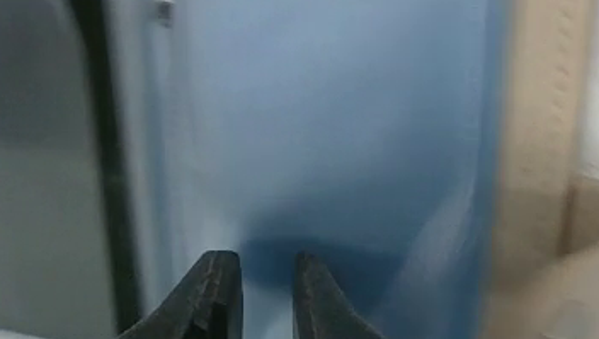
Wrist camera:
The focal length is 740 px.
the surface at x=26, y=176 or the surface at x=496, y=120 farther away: the surface at x=26, y=176
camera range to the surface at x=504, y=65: 0.128 m
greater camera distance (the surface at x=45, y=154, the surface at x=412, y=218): the surface at x=45, y=154
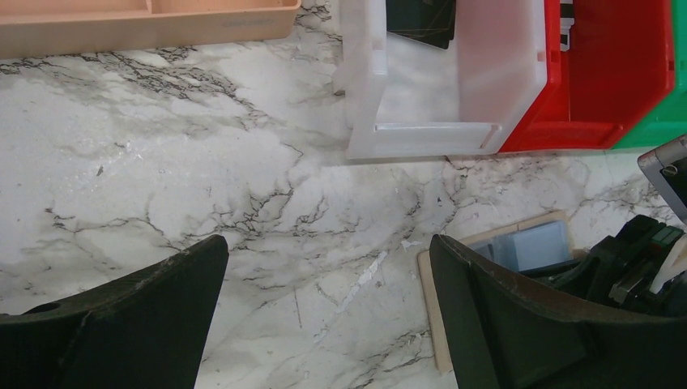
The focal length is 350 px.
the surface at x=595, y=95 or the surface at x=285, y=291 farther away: the surface at x=595, y=95
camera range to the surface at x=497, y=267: 0.104 m
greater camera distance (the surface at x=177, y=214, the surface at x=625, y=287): the surface at x=177, y=214
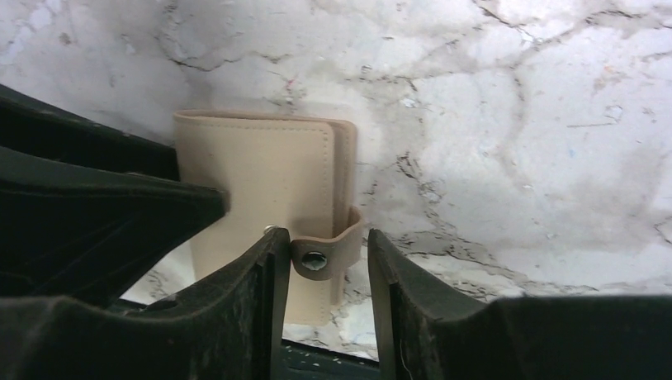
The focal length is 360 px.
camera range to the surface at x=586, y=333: 0.030 m
